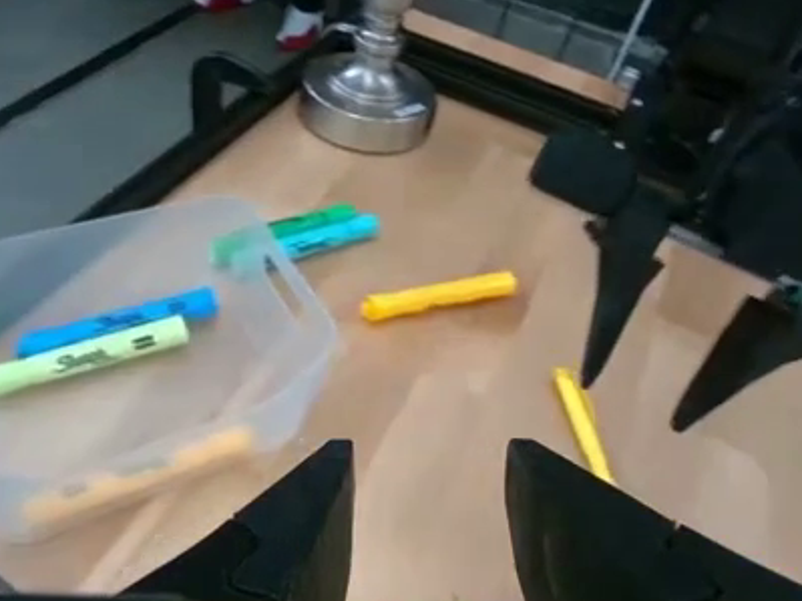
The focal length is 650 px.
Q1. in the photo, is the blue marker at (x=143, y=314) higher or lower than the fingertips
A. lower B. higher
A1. B

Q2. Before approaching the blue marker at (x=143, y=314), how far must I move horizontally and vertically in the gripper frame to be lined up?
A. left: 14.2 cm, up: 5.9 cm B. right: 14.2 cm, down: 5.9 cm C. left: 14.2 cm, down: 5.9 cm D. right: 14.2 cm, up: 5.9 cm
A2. C

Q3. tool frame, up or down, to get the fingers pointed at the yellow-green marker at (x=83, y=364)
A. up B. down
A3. B

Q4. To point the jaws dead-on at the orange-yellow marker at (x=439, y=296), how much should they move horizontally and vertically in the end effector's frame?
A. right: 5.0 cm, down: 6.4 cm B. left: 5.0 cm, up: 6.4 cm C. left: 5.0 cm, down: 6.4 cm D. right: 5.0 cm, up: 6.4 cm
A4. A

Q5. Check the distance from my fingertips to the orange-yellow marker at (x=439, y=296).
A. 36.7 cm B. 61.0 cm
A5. A

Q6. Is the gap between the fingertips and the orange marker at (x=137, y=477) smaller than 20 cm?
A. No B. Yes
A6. A

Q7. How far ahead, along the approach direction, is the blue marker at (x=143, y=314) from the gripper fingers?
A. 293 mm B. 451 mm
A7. A

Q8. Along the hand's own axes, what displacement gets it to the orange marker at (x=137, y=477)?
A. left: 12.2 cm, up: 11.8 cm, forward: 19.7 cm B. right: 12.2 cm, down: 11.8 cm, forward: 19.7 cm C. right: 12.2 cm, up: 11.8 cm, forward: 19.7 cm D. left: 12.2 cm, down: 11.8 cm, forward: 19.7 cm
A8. D

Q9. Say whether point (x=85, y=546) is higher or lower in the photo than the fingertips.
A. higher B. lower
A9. B

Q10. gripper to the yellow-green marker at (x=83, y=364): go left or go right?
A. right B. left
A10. B

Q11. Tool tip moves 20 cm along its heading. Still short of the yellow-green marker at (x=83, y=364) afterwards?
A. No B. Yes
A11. B

